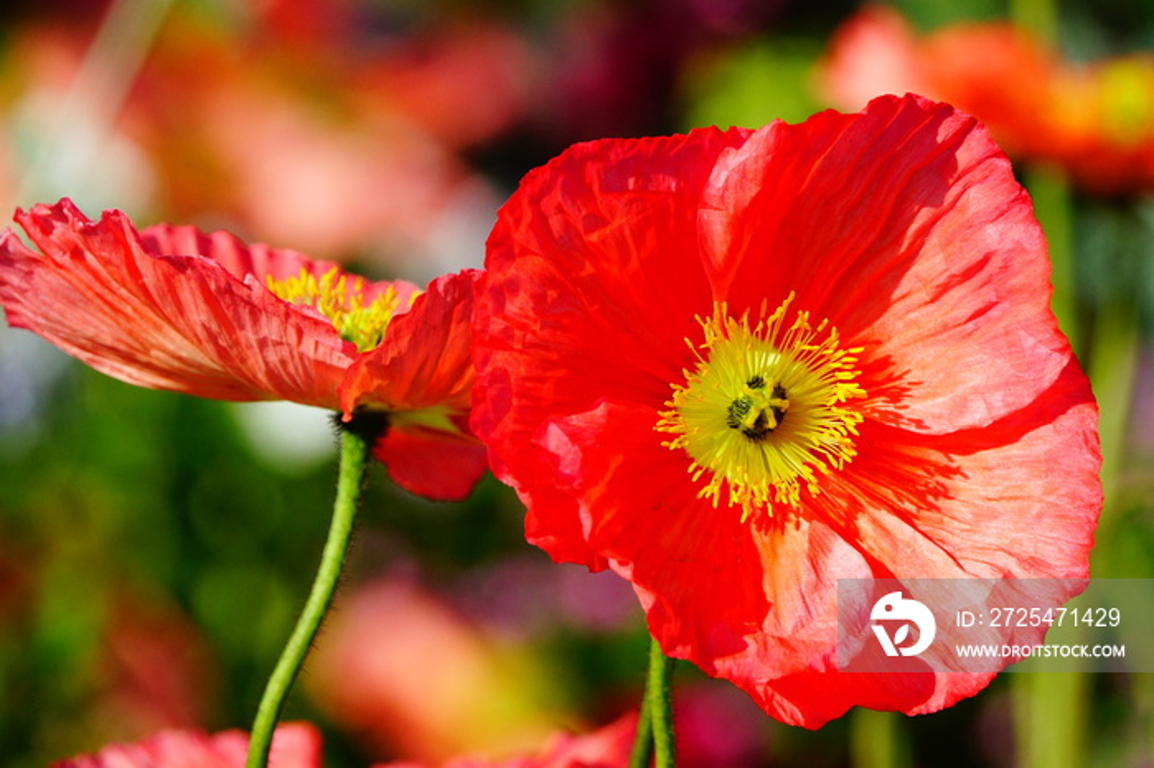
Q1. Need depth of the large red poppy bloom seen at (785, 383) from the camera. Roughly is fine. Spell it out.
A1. twenty-eight centimetres

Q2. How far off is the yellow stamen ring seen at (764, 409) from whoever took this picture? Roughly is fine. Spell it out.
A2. twenty-eight centimetres

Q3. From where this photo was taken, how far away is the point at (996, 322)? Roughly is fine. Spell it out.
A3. twenty-six centimetres

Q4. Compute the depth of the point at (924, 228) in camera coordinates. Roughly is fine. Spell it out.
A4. twenty-six centimetres

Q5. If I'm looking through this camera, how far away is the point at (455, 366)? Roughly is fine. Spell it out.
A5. twenty-six centimetres

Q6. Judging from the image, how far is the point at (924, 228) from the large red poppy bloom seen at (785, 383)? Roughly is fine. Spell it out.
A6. three centimetres

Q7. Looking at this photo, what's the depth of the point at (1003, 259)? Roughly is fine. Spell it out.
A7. twenty-six centimetres

